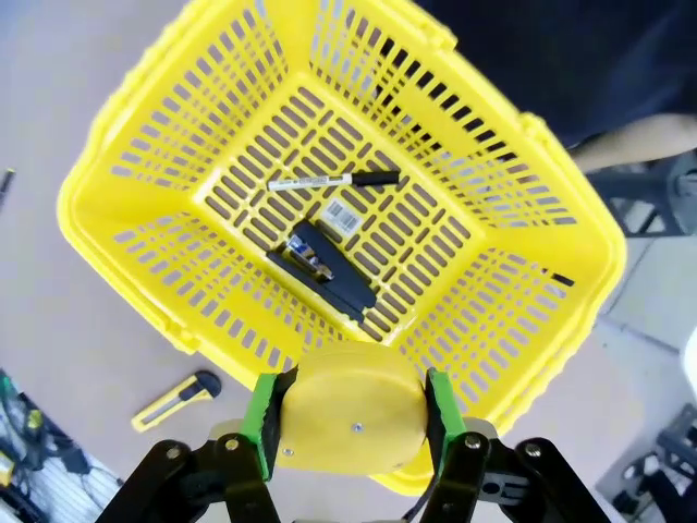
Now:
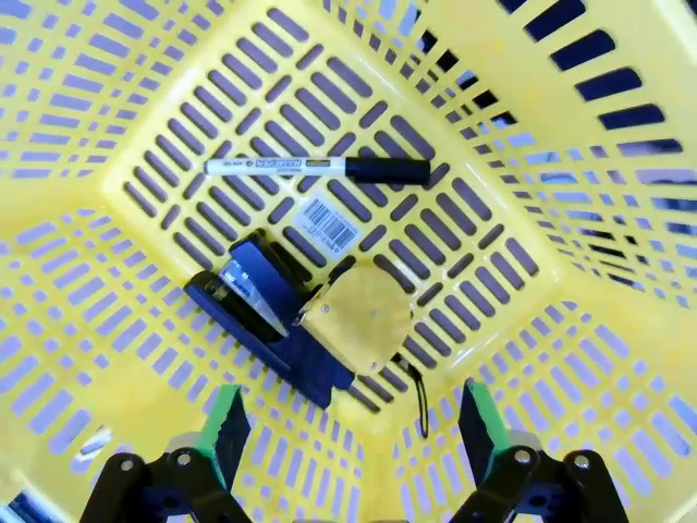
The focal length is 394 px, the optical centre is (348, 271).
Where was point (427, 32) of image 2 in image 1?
[396, 106]
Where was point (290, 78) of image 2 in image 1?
[315, 131]
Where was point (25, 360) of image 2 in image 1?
[187, 282]
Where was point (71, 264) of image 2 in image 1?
[191, 240]
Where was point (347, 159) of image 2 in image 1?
[352, 174]
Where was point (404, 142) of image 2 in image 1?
[383, 165]
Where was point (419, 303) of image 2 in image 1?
[400, 261]
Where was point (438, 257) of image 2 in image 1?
[408, 231]
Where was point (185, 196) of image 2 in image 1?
[251, 204]
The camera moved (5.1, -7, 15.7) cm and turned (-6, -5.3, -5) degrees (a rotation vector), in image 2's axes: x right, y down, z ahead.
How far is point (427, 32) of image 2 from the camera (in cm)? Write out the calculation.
Same point in image 1: (396, 106)
Lens distortion: too large to triangulate
Depth by eye ~ 14.4 cm
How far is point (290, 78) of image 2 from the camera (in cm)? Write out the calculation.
Same point in image 1: (315, 131)
Lens distortion: too large to triangulate
Depth by eye ~ 22.3 cm
